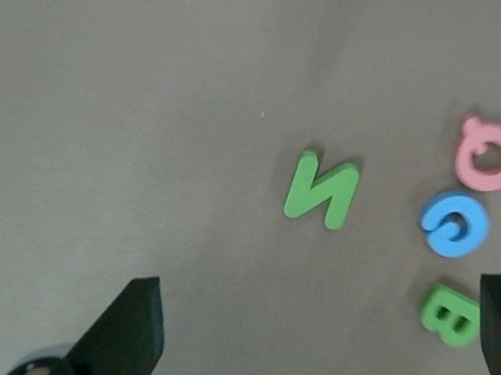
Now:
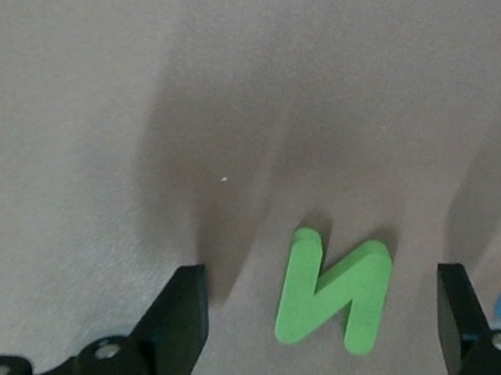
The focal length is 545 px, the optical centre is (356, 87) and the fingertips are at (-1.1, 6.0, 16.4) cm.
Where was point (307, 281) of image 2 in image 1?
[306, 181]
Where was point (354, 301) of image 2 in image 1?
[333, 196]
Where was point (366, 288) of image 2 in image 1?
[341, 190]
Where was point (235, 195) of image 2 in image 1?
[267, 126]
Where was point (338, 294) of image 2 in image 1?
[324, 191]
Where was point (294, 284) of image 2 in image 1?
[298, 182]
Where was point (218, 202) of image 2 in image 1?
[257, 128]
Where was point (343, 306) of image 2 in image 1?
[326, 199]
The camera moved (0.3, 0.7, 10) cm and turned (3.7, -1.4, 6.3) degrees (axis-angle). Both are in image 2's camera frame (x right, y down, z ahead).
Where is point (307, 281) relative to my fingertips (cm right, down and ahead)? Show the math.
Same point in image 1: (306, 181)
Lens distortion: small
With the camera's turn undone = (306, 181) rotated by (-3.7, 1.4, -6.3) degrees = (331, 222)
Parallax in y = 222 - 281 = -59 px
Pixels from centre = 222 - 87 = 135 px
Depth = (focal length · move down - pixels from centre · move ahead) / parallax = (545 · 0.7 - 135 · 10) / (-59) = (381.5 - 1350) / (-59) = -968.5 / (-59) = 16.4 cm
Right of the camera = (x - centre x) · depth / focal length = (307 - 356) · 16.4 / 545 = -1.5 cm
Down from the camera = (y - centre y) · depth / focal length = (281 - 87) · 16.4 / 545 = 5.8 cm
Offset = (right, down, depth) - fingertips = (-1.5, 5.8, 16.4) - (-1.1, 6.0, 16.4) = (-0.4, -0.2, 0.0) cm
Would closing now pinch that exact spot? yes
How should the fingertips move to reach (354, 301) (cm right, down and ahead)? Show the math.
Same point in image 1: (333, 196)
Lens distortion: small
With the camera's turn undone = (333, 196) rotated by (-3.7, 1.4, -6.3) degrees = (360, 234)
Parallax in y = 234 - 301 = -67 px
Pixels from centre = 234 - 87 = 147 px
Depth = (focal length · move down - pixels from centre · move ahead) / parallax = (545 · 0.7 - 147 · 10) / (-67) = (381.5 - 1470) / (-67) = -1088.5 / (-67) = 16.2 cm
Right of the camera = (x - centre x) · depth / focal length = (354 - 356) · 16.2 / 545 = -0.1 cm
Down from the camera = (y - centre y) · depth / focal length = (301 - 87) · 16.2 / 545 = 6.4 cm
Offset = (right, down, depth) - fingertips = (-0.1, 6.4, 16.2) - (-1.1, 6.0, 16.4) = (1.0, 0.4, -0.2) cm
Would closing now pinch that exact spot? yes
